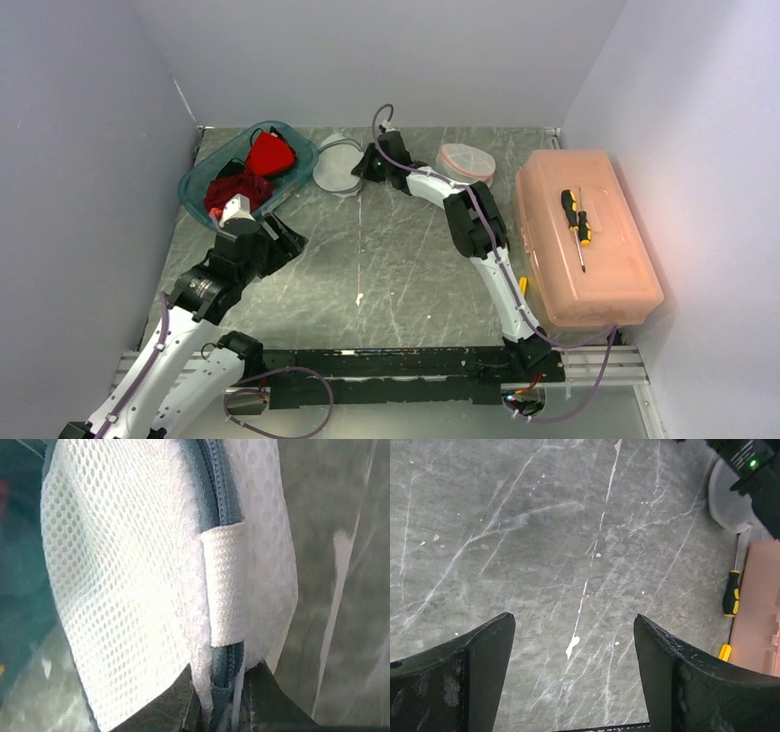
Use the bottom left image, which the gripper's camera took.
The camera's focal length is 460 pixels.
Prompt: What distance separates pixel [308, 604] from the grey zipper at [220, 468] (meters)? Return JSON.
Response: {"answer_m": 0.064}

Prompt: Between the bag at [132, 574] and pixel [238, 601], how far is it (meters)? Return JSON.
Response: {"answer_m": 0.073}

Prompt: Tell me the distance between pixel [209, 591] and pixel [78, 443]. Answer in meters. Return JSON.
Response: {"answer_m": 0.095}

